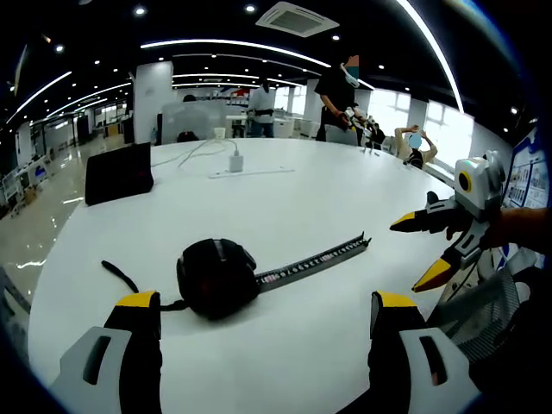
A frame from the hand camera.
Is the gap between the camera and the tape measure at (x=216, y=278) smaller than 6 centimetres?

no

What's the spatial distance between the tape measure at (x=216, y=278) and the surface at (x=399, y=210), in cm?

about 58 centimetres

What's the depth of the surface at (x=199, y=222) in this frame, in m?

about 0.34 metres

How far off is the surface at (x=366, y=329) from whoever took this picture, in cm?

about 18 centimetres

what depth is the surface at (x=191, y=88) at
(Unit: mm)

about 4899 millimetres

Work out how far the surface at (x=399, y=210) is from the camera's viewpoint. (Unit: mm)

about 487 millimetres

